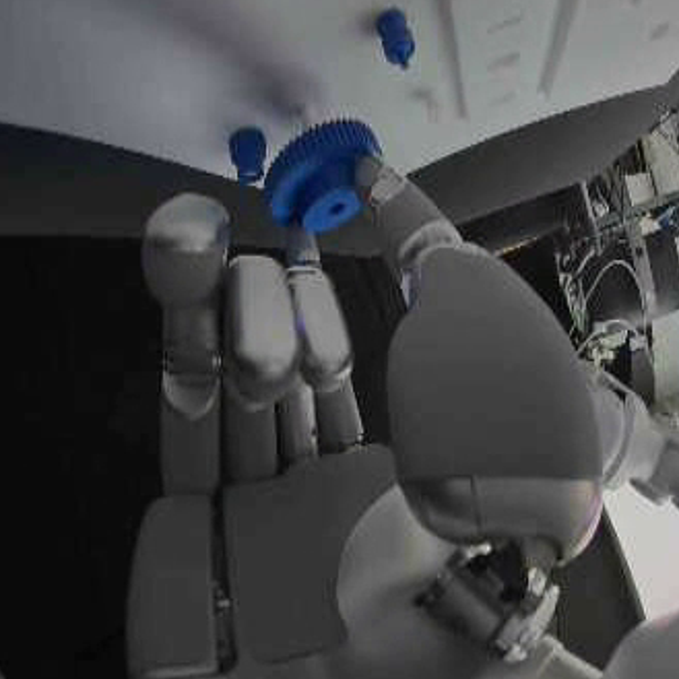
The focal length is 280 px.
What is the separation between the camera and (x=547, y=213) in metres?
1.01

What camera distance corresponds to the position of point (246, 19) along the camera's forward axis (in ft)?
0.23

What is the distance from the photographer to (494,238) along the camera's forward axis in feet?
3.95

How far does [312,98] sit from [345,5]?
2.05 inches

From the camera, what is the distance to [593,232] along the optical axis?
0.78m

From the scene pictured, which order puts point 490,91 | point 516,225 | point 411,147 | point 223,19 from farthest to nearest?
point 516,225 > point 411,147 > point 490,91 > point 223,19

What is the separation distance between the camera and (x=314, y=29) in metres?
0.08

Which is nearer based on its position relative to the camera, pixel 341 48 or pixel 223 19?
pixel 223 19

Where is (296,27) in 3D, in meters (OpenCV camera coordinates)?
(-0.020, -0.097, 0.081)

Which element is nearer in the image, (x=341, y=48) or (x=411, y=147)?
(x=341, y=48)

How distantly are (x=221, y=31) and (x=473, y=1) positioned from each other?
4.00 inches

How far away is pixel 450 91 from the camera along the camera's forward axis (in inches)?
5.33

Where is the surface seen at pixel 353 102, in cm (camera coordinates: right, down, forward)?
(0.7, -10.7, 13.4)

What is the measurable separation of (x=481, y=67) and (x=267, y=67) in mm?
113

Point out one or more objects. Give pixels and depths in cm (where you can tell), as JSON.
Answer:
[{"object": "blue gear", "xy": [320, 174]}, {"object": "small blue peg", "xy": [248, 151], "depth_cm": 13.4}]

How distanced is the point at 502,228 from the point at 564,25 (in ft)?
4.33

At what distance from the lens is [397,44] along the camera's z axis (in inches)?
3.24

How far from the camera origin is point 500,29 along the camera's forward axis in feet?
0.27
